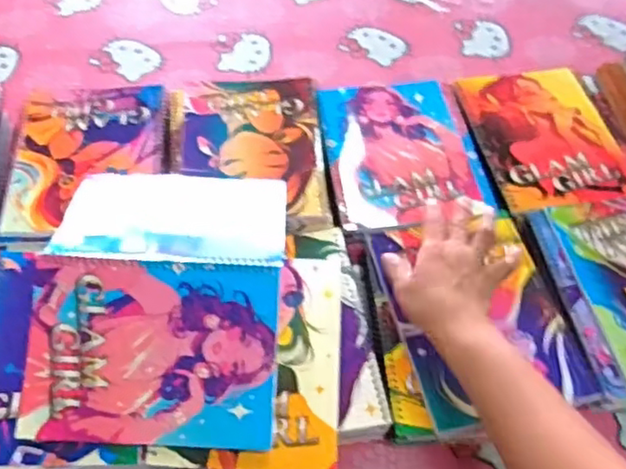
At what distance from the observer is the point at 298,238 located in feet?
2.048

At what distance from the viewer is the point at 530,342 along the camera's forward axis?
0.567 meters

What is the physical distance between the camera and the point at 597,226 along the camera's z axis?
2.120ft

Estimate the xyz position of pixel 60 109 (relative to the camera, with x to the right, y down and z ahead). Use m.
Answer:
(-0.276, -0.136, 0.687)

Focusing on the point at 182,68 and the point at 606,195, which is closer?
the point at 606,195

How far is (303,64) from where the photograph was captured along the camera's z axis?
2.698 ft

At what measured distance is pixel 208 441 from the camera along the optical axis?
483mm

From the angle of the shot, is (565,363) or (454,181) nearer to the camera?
(565,363)

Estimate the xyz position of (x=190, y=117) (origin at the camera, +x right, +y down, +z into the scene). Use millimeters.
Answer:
(-134, -128, 697)

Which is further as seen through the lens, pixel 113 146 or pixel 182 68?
pixel 182 68

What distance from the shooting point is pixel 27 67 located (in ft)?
2.592

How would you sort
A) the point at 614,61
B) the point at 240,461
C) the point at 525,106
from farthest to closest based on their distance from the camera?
the point at 614,61, the point at 525,106, the point at 240,461

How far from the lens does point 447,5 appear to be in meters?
0.917

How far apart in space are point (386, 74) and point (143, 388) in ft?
1.674

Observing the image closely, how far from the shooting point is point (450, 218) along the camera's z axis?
0.570 m

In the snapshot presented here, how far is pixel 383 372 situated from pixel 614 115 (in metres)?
0.465

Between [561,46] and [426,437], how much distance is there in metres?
0.595

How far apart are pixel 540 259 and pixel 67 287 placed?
0.440 meters

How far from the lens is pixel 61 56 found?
806 mm

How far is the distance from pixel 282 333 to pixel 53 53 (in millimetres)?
515

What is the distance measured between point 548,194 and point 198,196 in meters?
0.357

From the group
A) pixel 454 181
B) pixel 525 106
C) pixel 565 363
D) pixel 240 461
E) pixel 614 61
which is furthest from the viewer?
pixel 614 61

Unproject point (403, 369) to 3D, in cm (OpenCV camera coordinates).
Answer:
(7.7, 11.7, 54.7)
